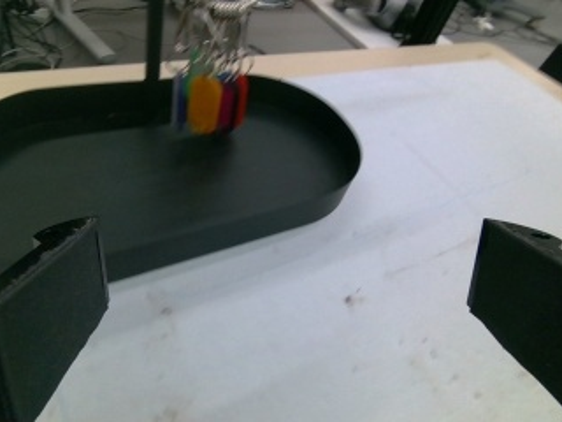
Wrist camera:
Need depth of the spot at pixel [360, 340] from the camera.
(a) 235 mm (b) 476 mm (c) 1959 mm (d) 966 mm
-> (a) 235 mm
How far does the tags near [208, 101] lie from the point of view of this shot?
(a) 138 mm (b) 570 mm (c) 280 mm (d) 68 mm
-> (c) 280 mm
Tell me the distance between the tags near [208, 101] and the spot at pixel [360, 340].
(a) 195 mm (b) 131 mm
-> (a) 195 mm
Find the depth of the spot at pixel [180, 398].
(a) 278 mm (b) 186 mm (c) 125 mm
-> (b) 186 mm
Judging from the image, how far is the spot at pixel [418, 327] from the spot at pixel [373, 101]?
(a) 495 mm (b) 267 mm
-> (b) 267 mm
Checking: how far is the spot at pixel [253, 366] from the spot at pixel [129, 106]?
(a) 867 mm (b) 443 mm (c) 226 mm
-> (c) 226 mm
Which is closer to the camera if you compare the spot at pixel [501, 44] and the spot at pixel [129, 106]?
(a) the spot at pixel [501, 44] (b) the spot at pixel [129, 106]
-> (b) the spot at pixel [129, 106]
